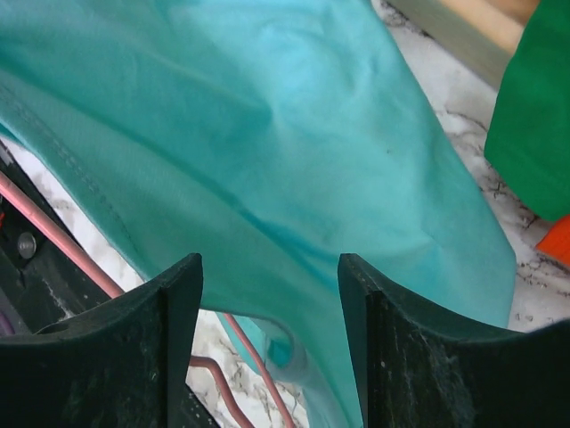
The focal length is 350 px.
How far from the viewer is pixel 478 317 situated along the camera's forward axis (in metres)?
0.214

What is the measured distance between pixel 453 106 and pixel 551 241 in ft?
0.384

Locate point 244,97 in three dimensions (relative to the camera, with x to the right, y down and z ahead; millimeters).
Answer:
(-31, -88, 260)

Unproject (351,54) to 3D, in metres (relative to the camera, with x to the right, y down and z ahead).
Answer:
(0.046, -0.114, 0.247)

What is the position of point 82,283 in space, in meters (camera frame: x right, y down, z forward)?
(-0.228, 0.075, 0.388)

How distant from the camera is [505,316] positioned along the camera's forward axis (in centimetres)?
21.5

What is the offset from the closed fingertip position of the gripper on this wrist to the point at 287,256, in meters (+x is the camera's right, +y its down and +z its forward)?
(0.007, 0.010, 0.092)

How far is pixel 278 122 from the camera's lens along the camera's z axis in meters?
0.259

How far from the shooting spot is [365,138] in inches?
9.27

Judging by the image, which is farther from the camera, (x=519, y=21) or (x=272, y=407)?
(x=272, y=407)

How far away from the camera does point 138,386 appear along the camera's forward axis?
8.1 centimetres

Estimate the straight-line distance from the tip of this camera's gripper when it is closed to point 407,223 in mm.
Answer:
112

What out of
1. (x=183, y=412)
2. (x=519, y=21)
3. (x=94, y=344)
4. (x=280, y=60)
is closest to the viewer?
(x=94, y=344)

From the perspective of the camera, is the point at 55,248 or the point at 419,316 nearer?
the point at 419,316

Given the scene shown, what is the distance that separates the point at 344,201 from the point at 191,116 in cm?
12.2

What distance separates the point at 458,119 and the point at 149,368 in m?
0.262

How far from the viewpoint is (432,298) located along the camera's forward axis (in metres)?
0.219

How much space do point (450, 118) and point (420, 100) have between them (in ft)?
0.143

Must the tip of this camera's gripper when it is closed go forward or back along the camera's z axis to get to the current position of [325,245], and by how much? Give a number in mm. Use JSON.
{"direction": "forward", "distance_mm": 92}

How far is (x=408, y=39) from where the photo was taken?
272 mm

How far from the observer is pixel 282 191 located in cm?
25.4

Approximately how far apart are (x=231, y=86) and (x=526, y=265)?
0.250m

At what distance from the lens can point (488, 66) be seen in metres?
0.233

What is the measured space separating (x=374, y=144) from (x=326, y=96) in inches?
1.93

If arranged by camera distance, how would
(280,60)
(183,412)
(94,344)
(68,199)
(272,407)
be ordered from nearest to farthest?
(94,344), (280,60), (272,407), (183,412), (68,199)

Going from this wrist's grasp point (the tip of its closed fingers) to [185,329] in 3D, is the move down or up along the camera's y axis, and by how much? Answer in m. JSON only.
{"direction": "down", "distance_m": 0.021}
